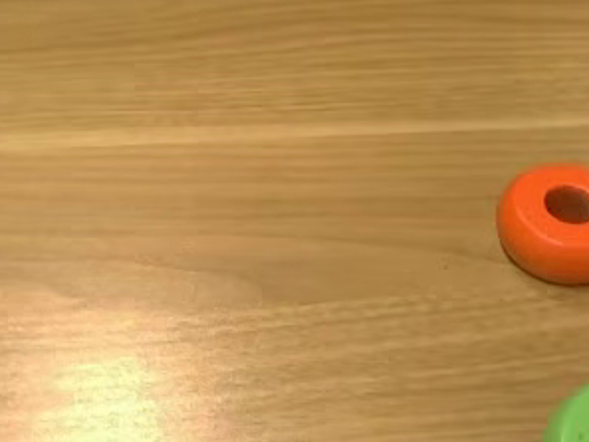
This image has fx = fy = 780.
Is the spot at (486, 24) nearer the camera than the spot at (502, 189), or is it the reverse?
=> The spot at (502, 189)
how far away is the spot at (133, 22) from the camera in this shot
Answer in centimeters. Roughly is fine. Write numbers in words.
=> Thirty-six centimetres
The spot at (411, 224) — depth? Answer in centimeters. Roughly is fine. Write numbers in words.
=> Twenty-eight centimetres
